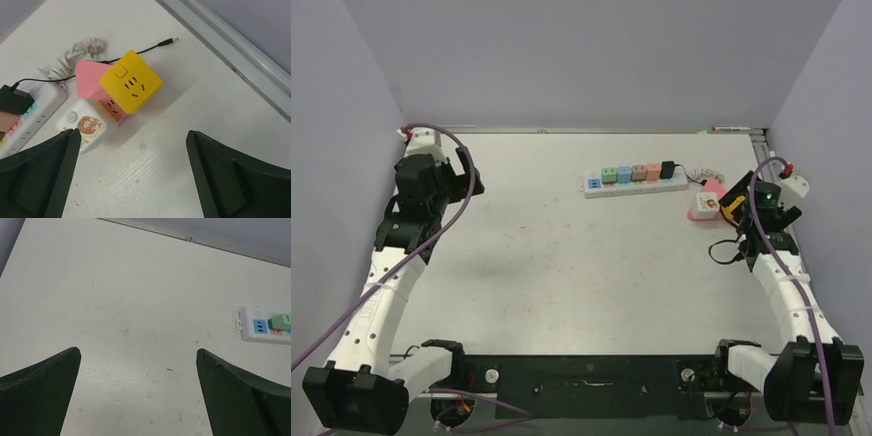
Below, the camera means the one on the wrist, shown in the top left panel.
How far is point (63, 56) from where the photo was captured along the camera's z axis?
345 millimetres

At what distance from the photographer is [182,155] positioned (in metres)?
0.297

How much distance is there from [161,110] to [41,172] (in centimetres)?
24.2

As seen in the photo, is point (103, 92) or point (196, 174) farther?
point (103, 92)

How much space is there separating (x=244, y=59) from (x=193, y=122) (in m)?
0.131

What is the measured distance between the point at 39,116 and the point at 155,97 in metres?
0.206

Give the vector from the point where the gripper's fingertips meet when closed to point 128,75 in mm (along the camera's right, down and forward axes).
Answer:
(-12, -59, 92)

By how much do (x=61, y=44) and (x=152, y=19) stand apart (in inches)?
7.44

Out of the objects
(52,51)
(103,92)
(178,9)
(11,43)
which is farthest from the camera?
(11,43)

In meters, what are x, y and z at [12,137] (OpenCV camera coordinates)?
(-0.237, 0.051, 0.337)

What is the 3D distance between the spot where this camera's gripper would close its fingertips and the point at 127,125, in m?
0.178

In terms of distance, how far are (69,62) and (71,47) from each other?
0.090 feet

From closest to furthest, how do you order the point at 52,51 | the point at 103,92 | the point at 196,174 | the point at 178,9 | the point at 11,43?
the point at 196,174
the point at 103,92
the point at 178,9
the point at 52,51
the point at 11,43

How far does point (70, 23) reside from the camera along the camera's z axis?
1.296ft

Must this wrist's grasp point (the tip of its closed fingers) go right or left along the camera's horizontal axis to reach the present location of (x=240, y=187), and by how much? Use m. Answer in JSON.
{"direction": "right", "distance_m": 0.046}

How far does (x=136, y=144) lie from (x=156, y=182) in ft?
0.216

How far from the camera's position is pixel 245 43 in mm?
326

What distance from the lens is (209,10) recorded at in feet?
1.173

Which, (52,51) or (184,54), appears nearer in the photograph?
(184,54)

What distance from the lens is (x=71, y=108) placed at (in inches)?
9.81

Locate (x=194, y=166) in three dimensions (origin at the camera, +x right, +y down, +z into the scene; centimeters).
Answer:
(3.3, 3.8, 13.4)

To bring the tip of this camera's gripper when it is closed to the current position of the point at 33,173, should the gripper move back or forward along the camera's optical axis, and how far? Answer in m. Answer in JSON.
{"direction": "back", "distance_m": 0.068}

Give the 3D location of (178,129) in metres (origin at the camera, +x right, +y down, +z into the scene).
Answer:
(0.050, 0.032, 0.306)

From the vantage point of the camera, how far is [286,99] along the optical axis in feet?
0.945

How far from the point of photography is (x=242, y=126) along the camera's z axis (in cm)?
28.7

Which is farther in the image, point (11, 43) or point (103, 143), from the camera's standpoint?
point (11, 43)

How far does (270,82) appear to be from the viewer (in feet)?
0.985
